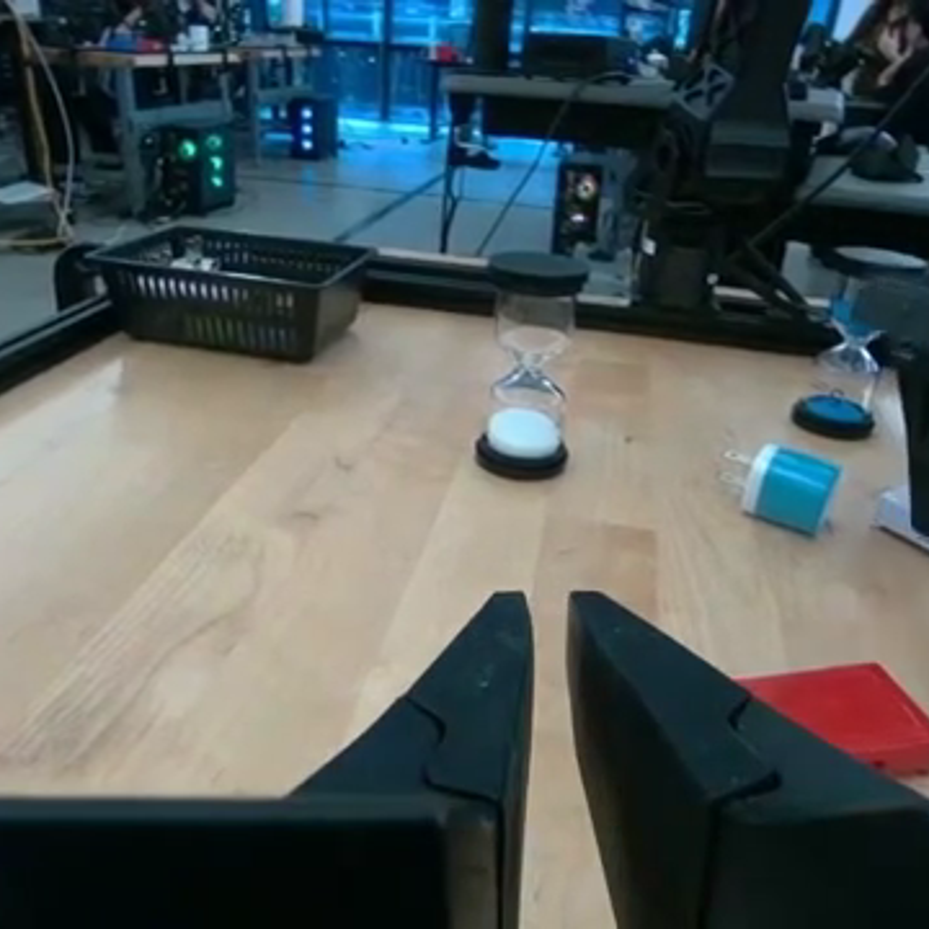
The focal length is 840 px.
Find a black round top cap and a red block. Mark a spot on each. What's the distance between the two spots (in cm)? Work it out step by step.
Black round top cap: pixel (527, 272), depth ≈ 36.5 cm
Red block: pixel (845, 700), depth ≈ 25.2 cm
Difference in the image plane ≈ 17.9 cm
Depth difference = 36.5 - 25.2 = 11.3 cm
Distance = sqrt(difference in the image plane^2 + depth difference^2) = sqrt(17.9^2 + 11.3^2) = 21.2 cm
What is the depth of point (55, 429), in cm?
41.5
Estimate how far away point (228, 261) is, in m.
0.597
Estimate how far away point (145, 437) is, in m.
0.413
